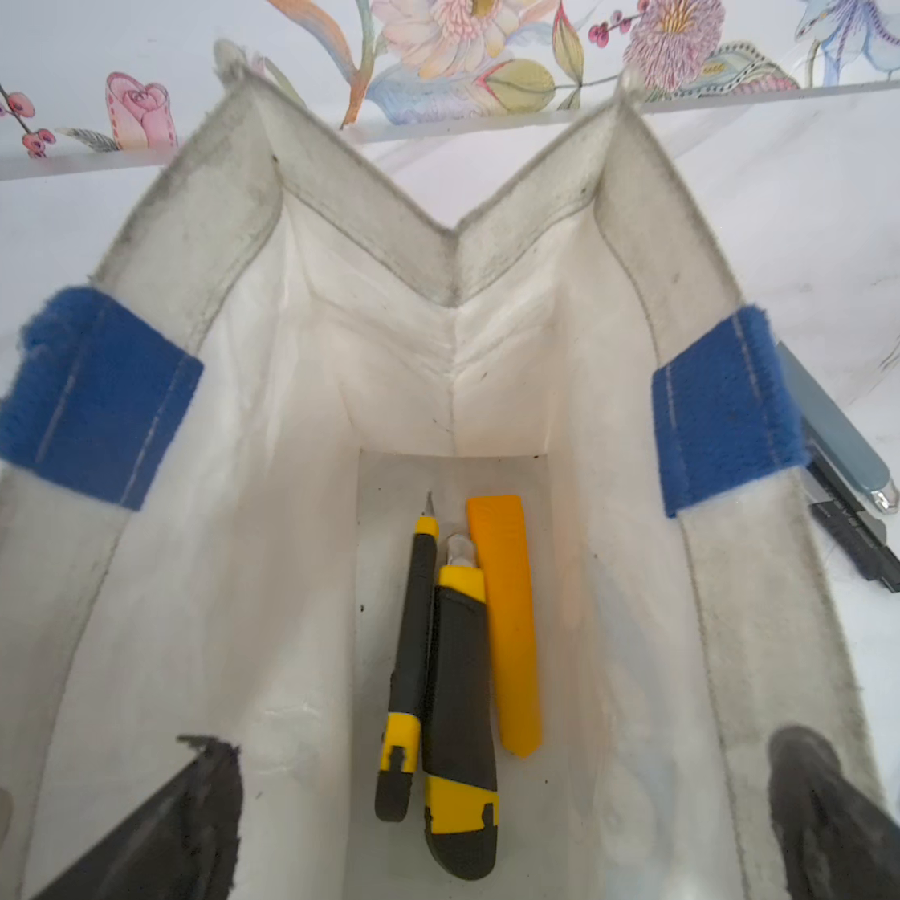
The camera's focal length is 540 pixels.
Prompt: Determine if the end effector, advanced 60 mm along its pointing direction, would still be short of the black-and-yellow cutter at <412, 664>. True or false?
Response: True.

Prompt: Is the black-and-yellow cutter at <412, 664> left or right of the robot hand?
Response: Left.

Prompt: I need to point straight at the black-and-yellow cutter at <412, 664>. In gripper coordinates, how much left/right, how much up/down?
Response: Left 50 mm, then down 123 mm.

